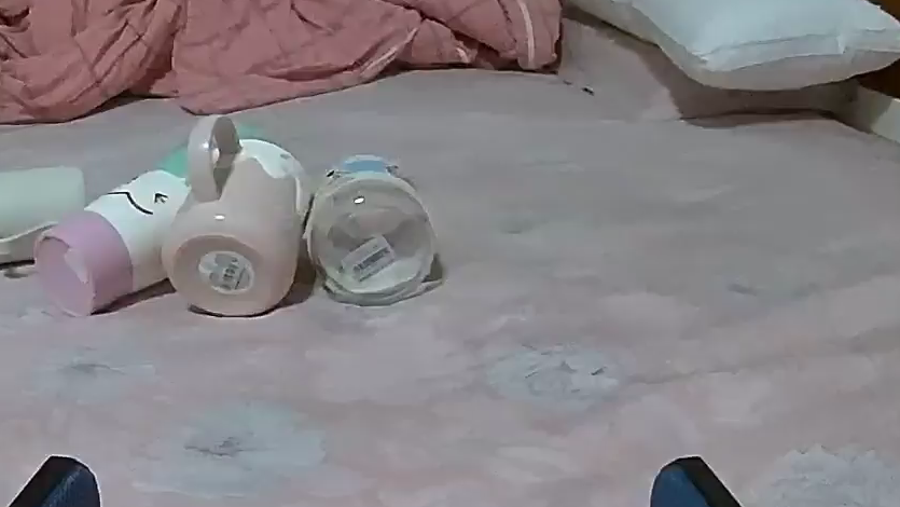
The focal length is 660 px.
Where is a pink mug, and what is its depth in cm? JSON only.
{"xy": [230, 252], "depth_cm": 38.7}
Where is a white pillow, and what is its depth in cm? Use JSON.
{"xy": [739, 18], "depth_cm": 74.9}
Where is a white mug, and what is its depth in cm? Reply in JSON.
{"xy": [2, 214], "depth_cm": 46.4}
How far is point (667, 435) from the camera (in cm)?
27.1
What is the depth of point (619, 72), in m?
1.045
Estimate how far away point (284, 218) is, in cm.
40.3
